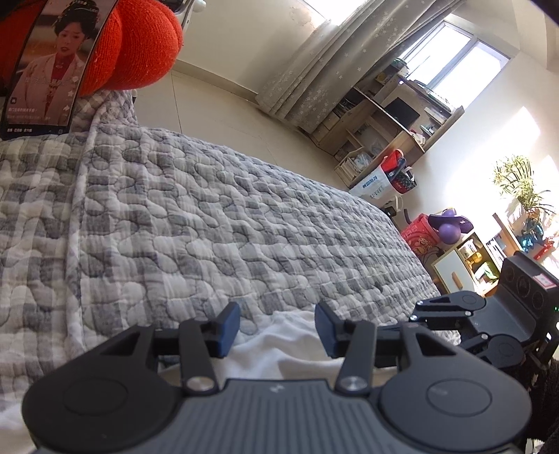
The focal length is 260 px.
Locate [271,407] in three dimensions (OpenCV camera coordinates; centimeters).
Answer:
(-0.1, 3.6, 5.0)

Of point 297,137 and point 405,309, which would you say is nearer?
point 405,309

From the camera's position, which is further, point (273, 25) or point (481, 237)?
point (273, 25)

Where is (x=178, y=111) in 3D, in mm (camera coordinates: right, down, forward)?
(-523, -723, 1203)

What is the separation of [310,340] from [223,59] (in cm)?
225.3

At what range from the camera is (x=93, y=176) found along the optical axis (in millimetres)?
156

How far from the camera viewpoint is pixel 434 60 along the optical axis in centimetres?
181.2

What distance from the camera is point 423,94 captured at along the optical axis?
188.2 cm

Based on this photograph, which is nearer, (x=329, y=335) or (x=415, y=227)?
(x=329, y=335)

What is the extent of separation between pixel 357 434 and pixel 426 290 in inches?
20.56

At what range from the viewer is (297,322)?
0.19m

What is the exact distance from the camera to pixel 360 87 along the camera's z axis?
2.20 metres

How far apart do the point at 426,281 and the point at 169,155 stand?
544mm

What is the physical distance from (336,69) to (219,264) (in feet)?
7.67

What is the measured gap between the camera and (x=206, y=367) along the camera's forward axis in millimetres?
66

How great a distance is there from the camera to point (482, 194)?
1447mm

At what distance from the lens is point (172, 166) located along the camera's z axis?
0.702ft

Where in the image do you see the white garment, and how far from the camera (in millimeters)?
(280, 346), 155 millimeters
